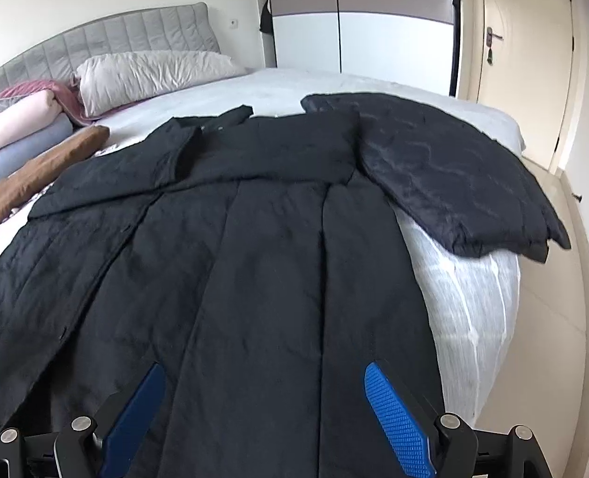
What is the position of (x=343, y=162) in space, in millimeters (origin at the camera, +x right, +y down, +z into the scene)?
(66, -103, 373)

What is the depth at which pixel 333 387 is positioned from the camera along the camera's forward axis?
0.525 ft

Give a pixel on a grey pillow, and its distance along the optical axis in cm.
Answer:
(153, 74), 114.9 cm

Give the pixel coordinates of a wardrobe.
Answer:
(359, 22)

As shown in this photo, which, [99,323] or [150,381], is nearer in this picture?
[150,381]

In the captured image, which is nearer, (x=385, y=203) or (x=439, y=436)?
(x=439, y=436)

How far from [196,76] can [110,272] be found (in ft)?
4.638

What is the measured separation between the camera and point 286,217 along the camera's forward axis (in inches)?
11.97

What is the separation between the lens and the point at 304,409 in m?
0.150

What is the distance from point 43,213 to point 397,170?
1.852 ft

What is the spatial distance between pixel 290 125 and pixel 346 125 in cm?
9.6

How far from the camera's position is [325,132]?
428mm

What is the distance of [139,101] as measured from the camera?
3.926 ft

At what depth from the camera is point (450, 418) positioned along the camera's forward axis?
66 millimetres

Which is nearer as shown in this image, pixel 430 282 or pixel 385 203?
pixel 430 282

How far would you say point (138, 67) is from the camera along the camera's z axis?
1.093 m

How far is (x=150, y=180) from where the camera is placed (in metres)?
0.378

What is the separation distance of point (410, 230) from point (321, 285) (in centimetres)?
12.8

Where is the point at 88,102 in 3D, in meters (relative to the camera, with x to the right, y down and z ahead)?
(-0.911, -0.682, 0.972)
